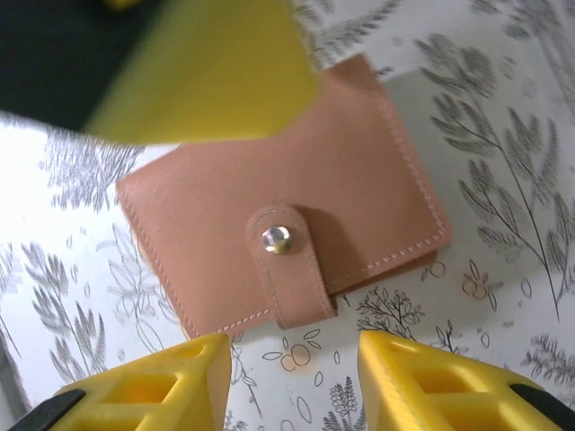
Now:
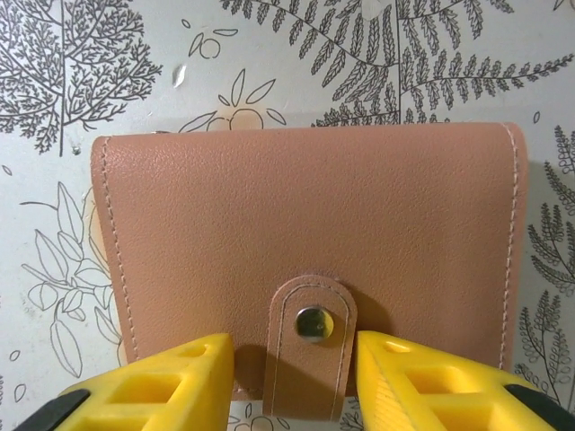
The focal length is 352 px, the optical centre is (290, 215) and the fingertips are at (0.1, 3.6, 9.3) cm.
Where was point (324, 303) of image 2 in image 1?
[278, 221]
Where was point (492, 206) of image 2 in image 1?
[370, 115]
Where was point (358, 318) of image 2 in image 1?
[308, 225]
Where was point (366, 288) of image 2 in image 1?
[304, 203]
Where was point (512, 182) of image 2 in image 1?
[375, 96]
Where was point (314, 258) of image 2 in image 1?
[264, 195]
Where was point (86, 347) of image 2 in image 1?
[162, 332]
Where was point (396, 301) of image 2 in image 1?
[329, 204]
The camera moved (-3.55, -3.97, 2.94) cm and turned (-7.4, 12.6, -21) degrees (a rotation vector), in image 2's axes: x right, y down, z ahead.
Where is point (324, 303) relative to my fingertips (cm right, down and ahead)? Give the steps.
Match in image 1: (278, 221)
Lens distortion: small
Without the rotation = (278, 221) rotated by (7.4, -12.6, 21) degrees = (207, 156)
Parallax in y = 156 - 303 = -147 px
Pixels from centre = 156 - 215 = -59 px
Depth = (focal length * move down - pixels from centre * move ahead) / parallax = (352 * (-3.97) - (-59) * 2.94) / (-147) = (-1397.44 - (-173.46)) / (-147) = -1223.98 / (-147) = 8.3 cm
Right of the camera = (x - centre x) * depth / focal length = (324 - 290) * 8.3 / 352 = 0.8 cm
Down from the camera = (y - centre y) * depth / focal length = (303 - 215) * 8.3 / 352 = 2.1 cm
Offset = (right, down, depth) - fingertips = (0.8, 2.1, 8.3) - (0.1, 3.6, 9.3) = (0.7, -1.5, -1.0) cm
Would closing now pinch that exact spot? maybe
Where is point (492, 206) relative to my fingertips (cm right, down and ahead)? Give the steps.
Match in image 1: (370, 115)
Lens distortion: small
Without the rotation = (370, 115) rotated by (7.4, -12.6, 21) degrees = (333, 91)
Parallax in x = 333 - 492 = -159 px
Pixels from centre = 333 - 290 = 43 px
Depth = (focal length * move right - pixels from centre * move ahead) / parallax = (352 * (-3.55) - 43 * 2.94) / (-159) = (-1249.6 - 126.42) / (-159) = -1376.02 / (-159) = 8.7 cm
Right of the camera = (x - centre x) * depth / focal length = (492 - 290) * 8.7 / 352 = 5.0 cm
Down from the camera = (y - centre y) * depth / focal length = (206 - 215) * 8.7 / 352 = -0.2 cm
Offset = (right, down, depth) - fingertips = (5.0, -0.2, 8.7) - (0.1, 3.6, 9.3) = (4.9, -3.8, -0.6) cm
Would closing now pinch that exact spot? no
